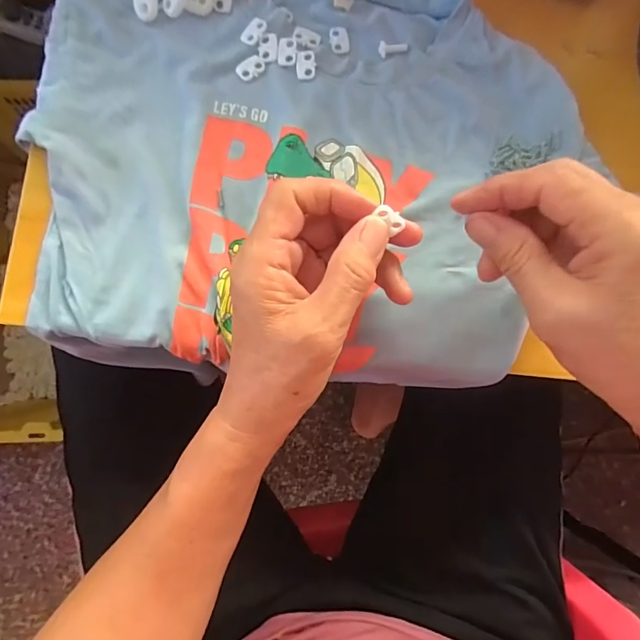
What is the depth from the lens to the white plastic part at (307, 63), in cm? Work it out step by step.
Opposite edges: (305, 50), (305, 80)
Actual size across the view: about 2.0 cm
Apparent size = 80 - 50 = 30 px
Focal length: about 430 px
Distance = focal length * actual size / apparent size = 430 * 2.0 / 30 = 28.7 cm
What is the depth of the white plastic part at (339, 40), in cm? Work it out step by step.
Opposite edges: (339, 26), (339, 55)
Actual size across the view: about 1.9 cm
Apparent size = 55 - 26 = 29 px
Distance = focal length * actual size / apparent size = 430 * 1.9 / 29 = 28.2 cm
